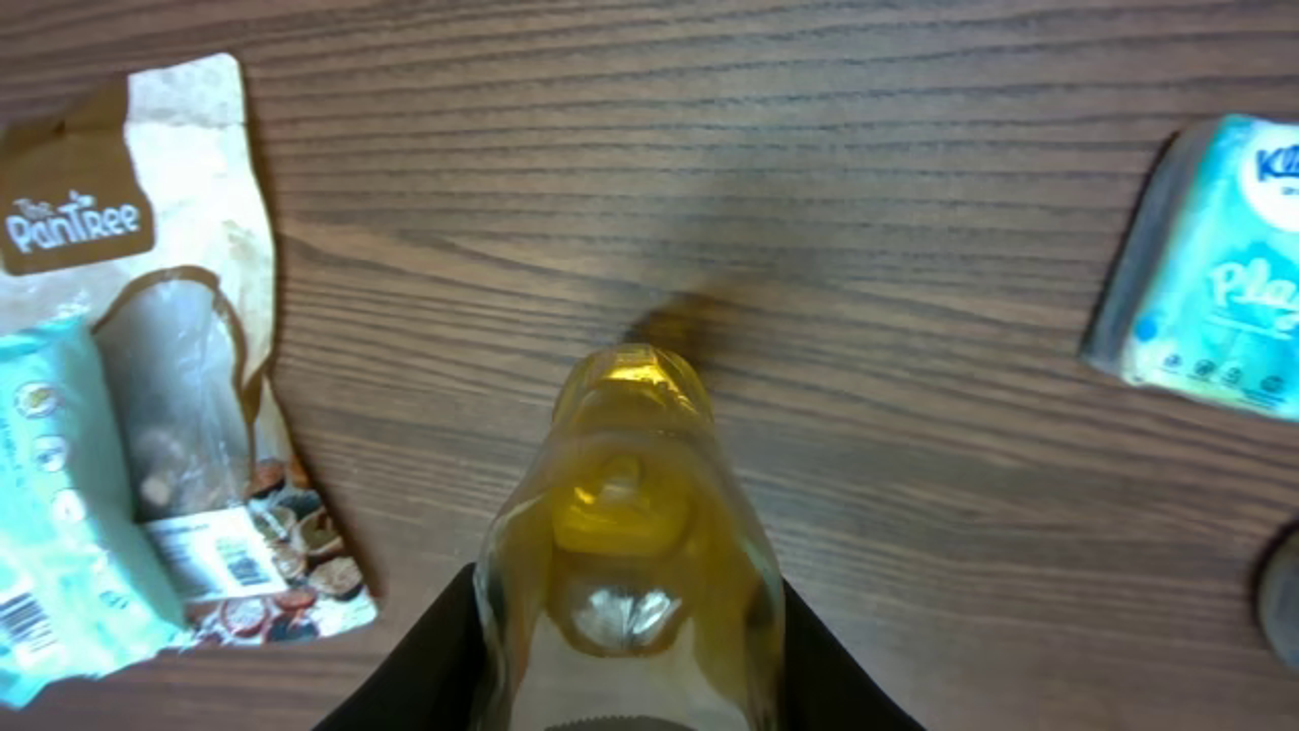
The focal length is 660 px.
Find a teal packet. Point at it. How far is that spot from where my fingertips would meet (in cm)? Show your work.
Where the fingertips would meet: at (641, 603), depth ≈ 9.5 cm
Teal packet: at (92, 616), depth ≈ 23.4 cm
Forward = object depth - fingertip depth = 23.4 - 9.5 = 13.9 cm
Right of the fingertips ≈ -19.8 cm
Down from the fingertips ≈ 5.6 cm
Total distance = √(forward² + right² + down²) = √(13.9² + (-19.8)² + 5.6²) = 24.8 cm
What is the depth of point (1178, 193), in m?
0.182
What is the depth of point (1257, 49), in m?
0.187
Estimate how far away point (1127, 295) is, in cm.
19.4
